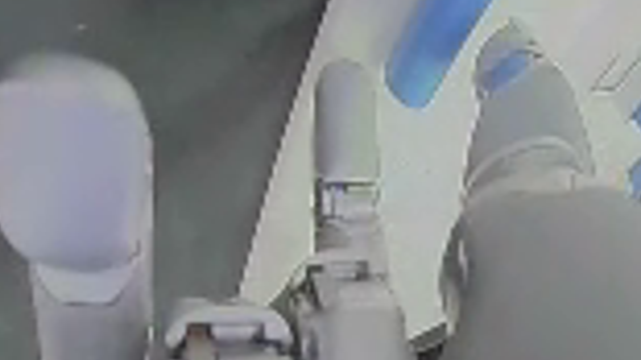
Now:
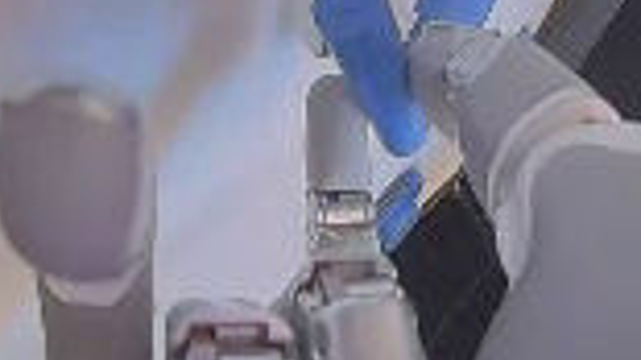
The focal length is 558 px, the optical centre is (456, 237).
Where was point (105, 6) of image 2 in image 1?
out of view
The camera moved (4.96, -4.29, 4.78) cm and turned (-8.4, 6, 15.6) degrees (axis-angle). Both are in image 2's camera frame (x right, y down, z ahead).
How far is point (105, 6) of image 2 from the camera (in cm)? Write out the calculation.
Match in image 1: out of view, so can't triangulate
Estimated depth ≈ 8.8 cm
